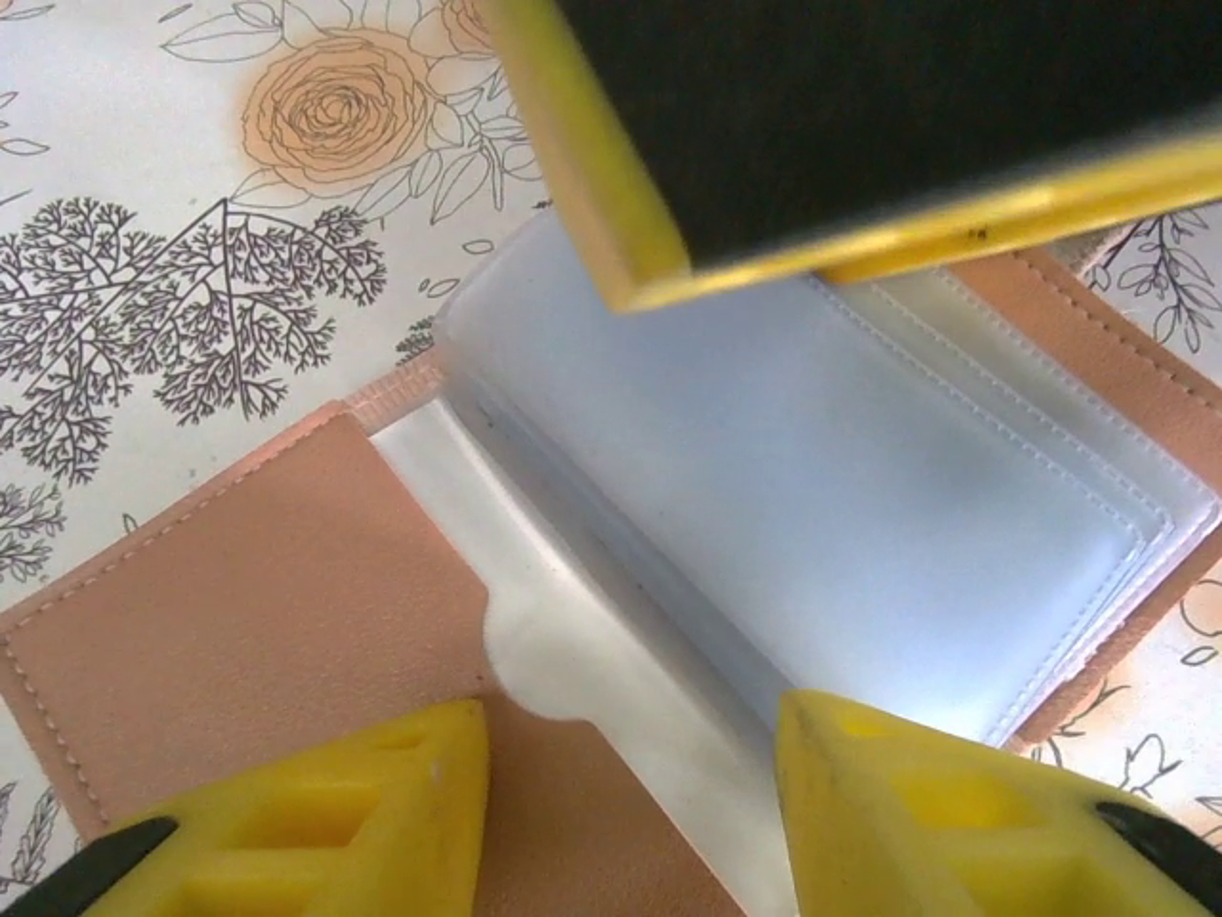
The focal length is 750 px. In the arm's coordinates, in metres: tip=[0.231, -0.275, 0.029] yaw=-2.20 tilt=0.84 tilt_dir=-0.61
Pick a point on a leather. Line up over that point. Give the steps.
Leather: at (291, 610)
Going straight down, the gripper lands at: (632, 733)
Offset right in the image ≈ -0.048 m
Offset up in the image ≈ 0.016 m
Image right, in the arm's axes = (cos(yaw), sin(yaw)) = (cos(-2.20), sin(-2.20)) = (-0.589, -0.808)
Image up, in the arm's axes = (-sin(yaw), cos(yaw)) = (0.808, -0.589)
Move = offset right · image right + offset up · image up = -0.048 · (-0.589, -0.808) + 0.016 · (0.808, -0.589) = (0.041, 0.029) m
New position = tip + move = (0.231, -0.275) + (0.041, 0.029) = (0.272, -0.246) m
Length of the move = √(0.041² + 0.029²) = 0.050 m
Lined up before moving (within 0.02 m)? 0.050 ≥ 0.02, so no
